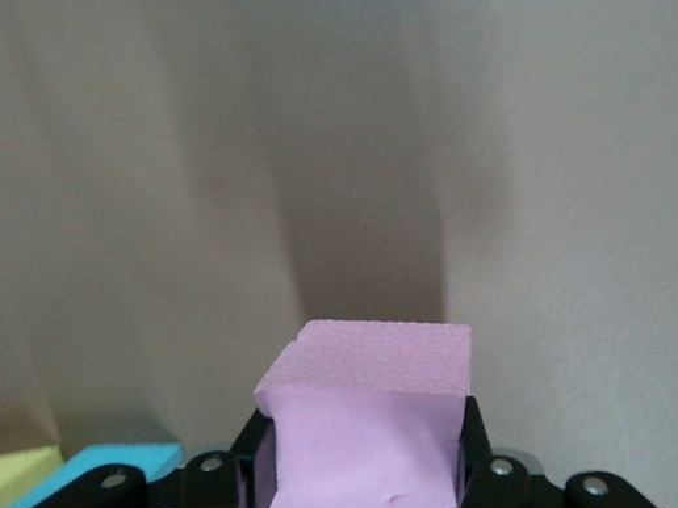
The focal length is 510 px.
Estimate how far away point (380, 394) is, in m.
0.130
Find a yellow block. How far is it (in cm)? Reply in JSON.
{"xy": [8, 475], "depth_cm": 26.3}
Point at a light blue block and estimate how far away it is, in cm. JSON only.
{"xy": [157, 460], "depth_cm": 25.9}
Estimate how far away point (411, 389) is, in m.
0.131
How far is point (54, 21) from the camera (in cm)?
23.8
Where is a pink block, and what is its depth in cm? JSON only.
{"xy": [364, 397], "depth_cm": 13.0}
